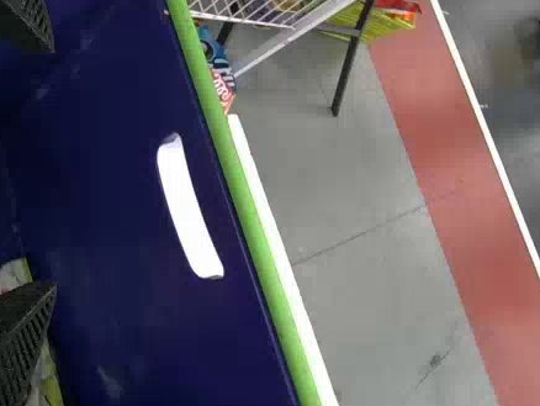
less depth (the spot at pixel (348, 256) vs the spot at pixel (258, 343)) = spot at pixel (258, 343)
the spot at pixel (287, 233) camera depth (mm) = 1157
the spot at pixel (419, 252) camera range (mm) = 1592
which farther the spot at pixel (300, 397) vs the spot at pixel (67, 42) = spot at pixel (67, 42)
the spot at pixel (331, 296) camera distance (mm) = 1212
